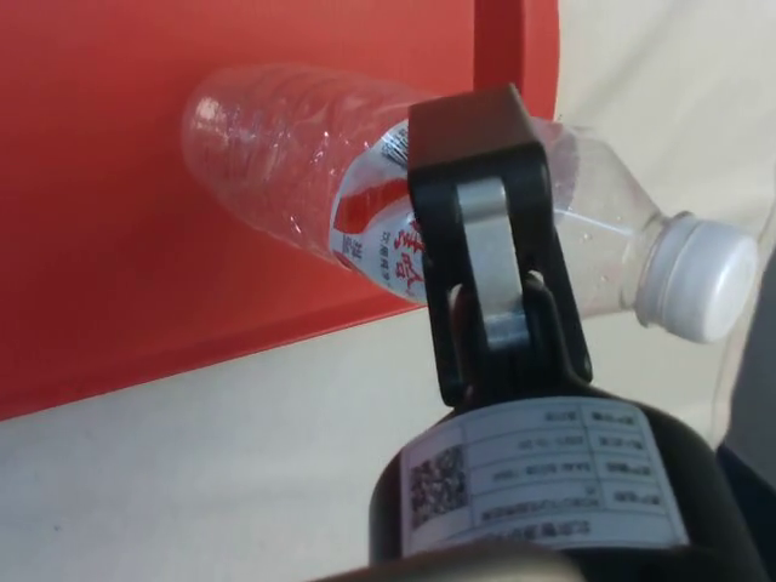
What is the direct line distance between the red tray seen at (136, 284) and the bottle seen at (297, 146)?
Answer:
About 154 millimetres apart.
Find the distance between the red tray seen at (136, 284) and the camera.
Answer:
Close to 389 millimetres.
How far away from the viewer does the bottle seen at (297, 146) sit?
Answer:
Somewhere near 281 millimetres.
